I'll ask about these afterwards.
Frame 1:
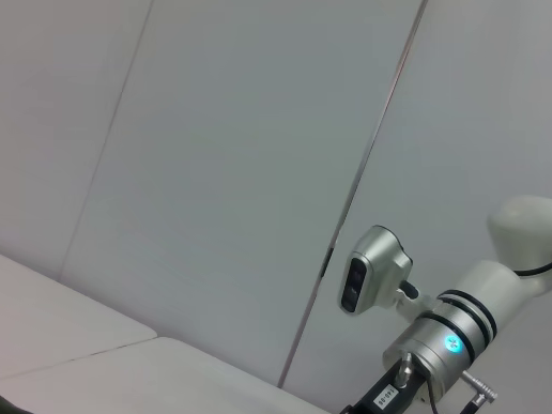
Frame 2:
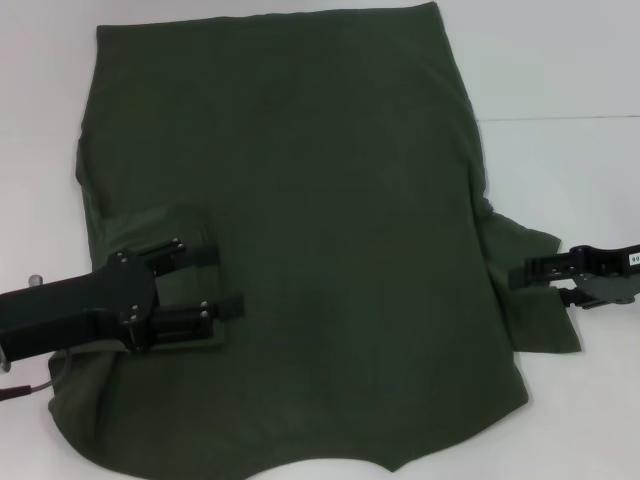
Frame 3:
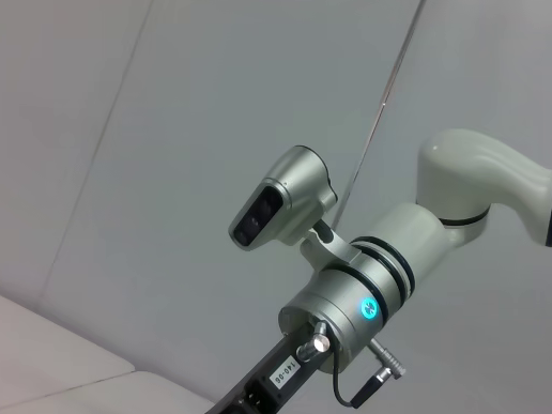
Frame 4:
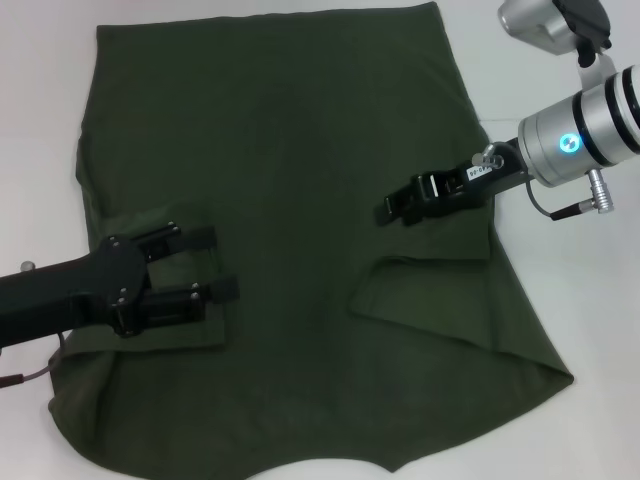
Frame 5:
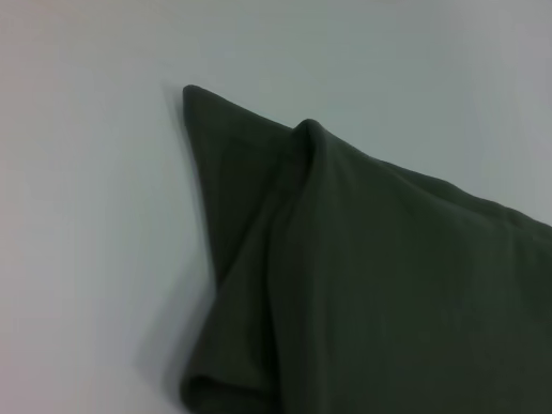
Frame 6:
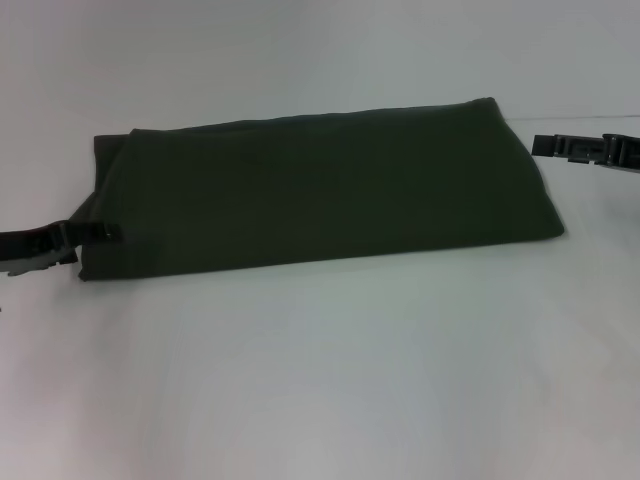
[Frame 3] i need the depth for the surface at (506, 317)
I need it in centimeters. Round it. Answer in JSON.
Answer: {"estimate_cm": 79}
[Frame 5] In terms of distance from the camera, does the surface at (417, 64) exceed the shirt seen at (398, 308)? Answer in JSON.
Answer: {"estimate": true}
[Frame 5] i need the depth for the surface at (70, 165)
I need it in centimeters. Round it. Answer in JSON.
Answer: {"estimate_cm": 24}
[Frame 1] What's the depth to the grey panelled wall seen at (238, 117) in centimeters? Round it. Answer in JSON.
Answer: {"estimate_cm": 89}
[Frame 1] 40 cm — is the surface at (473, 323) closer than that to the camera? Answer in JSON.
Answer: {"estimate": false}
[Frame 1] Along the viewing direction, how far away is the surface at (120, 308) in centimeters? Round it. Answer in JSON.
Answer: {"estimate_cm": 93}
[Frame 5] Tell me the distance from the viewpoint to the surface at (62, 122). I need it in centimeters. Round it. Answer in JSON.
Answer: {"estimate_cm": 25}
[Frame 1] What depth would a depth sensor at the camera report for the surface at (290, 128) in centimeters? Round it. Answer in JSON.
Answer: {"estimate_cm": 87}
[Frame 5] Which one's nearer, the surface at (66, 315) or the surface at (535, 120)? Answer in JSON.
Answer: {"estimate": "surface at (66, 315)"}
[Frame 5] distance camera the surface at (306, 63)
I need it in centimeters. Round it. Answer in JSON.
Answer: {"estimate_cm": 40}
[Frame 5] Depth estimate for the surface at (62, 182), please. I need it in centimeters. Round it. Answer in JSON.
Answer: {"estimate_cm": 23}
